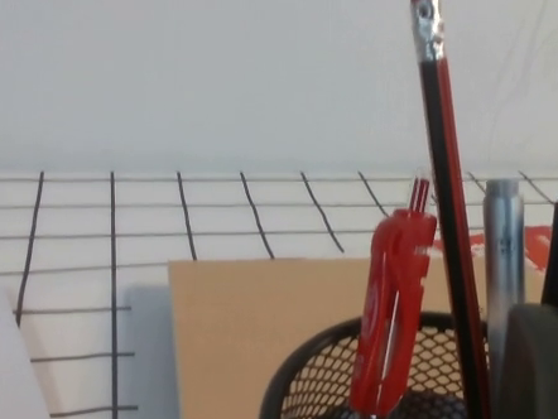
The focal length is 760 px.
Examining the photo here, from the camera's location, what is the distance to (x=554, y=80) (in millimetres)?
611

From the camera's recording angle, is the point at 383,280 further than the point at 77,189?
No

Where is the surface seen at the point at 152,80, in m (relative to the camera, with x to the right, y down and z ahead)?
(-0.090, -0.092, 0.548)

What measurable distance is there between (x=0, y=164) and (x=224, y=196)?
0.160m

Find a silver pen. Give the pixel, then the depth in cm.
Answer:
(501,255), 19.2 cm

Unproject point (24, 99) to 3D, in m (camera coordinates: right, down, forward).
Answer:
(-0.175, -0.076, 0.538)

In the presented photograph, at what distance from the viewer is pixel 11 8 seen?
1.663 feet

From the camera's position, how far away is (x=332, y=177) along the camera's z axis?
60.1cm

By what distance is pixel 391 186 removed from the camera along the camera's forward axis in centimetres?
59.8

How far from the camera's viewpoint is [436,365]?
0.205m

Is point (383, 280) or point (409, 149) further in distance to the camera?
point (409, 149)

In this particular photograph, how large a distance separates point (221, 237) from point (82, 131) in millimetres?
138

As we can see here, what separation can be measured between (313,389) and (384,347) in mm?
20

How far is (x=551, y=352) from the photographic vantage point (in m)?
0.096

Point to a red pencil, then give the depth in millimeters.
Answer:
(442, 205), 192 millimeters

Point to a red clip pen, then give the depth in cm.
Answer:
[398, 293], 19.0 cm

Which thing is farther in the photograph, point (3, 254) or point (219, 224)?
point (219, 224)

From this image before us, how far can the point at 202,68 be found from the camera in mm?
551

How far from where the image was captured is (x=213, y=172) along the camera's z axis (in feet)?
1.933

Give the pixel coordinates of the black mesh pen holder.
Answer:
[316, 394]

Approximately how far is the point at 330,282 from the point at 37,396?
157 mm
